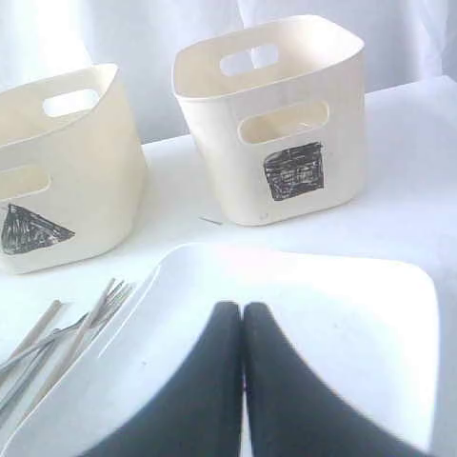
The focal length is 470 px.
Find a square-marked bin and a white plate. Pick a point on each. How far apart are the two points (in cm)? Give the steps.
Square-marked bin: pixel (277, 129), depth: about 55.1 cm
White plate: pixel (357, 316), depth: about 30.2 cm
Offset across the image: about 16.6 cm
Depth offset = 55.1 - 30.2 = 24.9 cm
Distance = sqrt(offset across the image^2 + depth offset^2) = sqrt(16.6^2 + 24.9^2) = 29.9 cm
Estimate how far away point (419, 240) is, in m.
0.353
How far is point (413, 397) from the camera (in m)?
0.247
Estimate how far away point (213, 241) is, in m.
0.422
